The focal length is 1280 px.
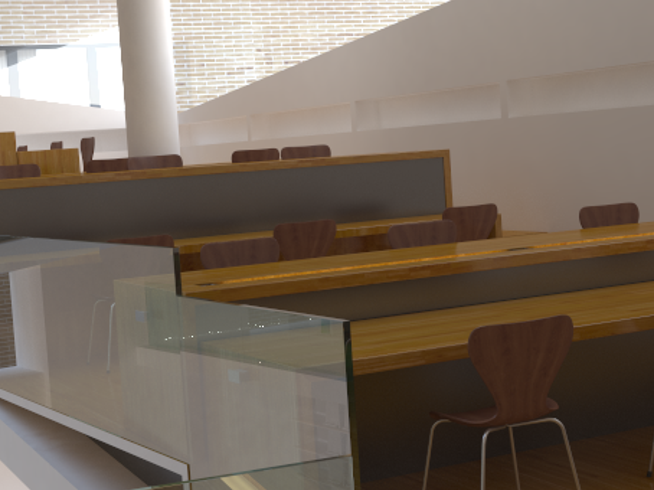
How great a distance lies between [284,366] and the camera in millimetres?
3838

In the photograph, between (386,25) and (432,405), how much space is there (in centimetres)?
614

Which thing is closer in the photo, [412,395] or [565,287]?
[412,395]

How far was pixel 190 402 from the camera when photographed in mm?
4433

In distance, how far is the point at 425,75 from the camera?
32.4ft

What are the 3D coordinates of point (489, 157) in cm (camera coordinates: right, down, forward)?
(116, -63, 922)

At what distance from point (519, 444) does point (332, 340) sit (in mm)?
1771

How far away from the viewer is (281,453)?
154 inches

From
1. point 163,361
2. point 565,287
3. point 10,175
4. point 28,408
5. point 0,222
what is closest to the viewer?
point 163,361

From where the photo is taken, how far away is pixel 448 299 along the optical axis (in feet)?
16.4

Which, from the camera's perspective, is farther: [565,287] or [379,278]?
[565,287]

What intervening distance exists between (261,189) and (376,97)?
3098 mm

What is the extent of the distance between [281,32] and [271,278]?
7.85 m

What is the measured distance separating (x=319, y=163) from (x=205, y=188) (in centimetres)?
77

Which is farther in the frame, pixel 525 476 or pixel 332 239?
pixel 332 239

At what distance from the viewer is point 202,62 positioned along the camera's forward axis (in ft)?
46.4

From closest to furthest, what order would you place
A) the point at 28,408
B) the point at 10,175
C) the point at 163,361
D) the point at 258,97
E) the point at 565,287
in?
the point at 163,361 < the point at 565,287 < the point at 28,408 < the point at 10,175 < the point at 258,97

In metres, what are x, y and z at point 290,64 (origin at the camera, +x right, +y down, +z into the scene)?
(-0.35, -1.73, 12.20)

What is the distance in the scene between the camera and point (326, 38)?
1151cm

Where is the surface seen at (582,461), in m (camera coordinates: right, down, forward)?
(0.97, 0.83, 4.90)

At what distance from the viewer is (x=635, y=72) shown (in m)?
8.10

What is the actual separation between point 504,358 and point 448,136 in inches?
233

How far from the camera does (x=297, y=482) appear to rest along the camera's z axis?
3495mm
